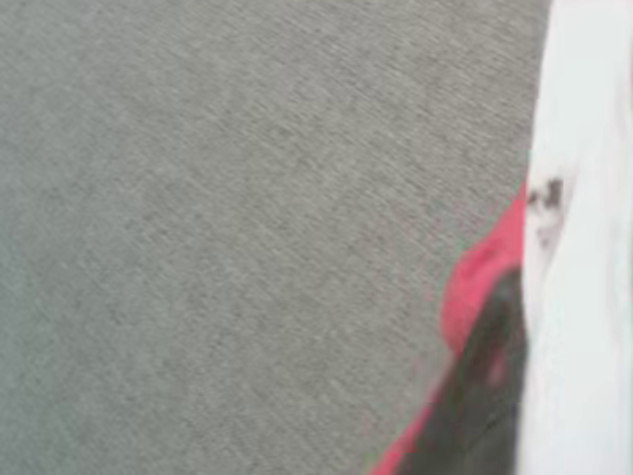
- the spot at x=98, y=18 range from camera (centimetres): 30.0
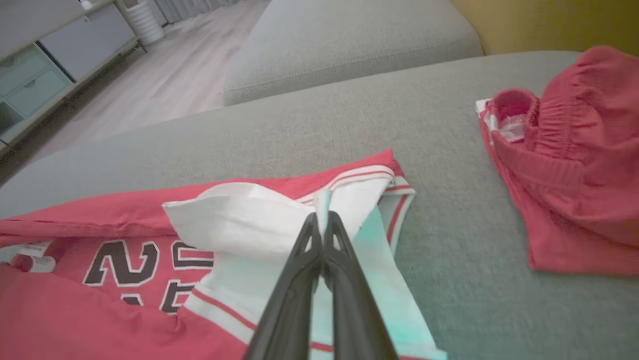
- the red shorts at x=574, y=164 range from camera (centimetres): 12.8
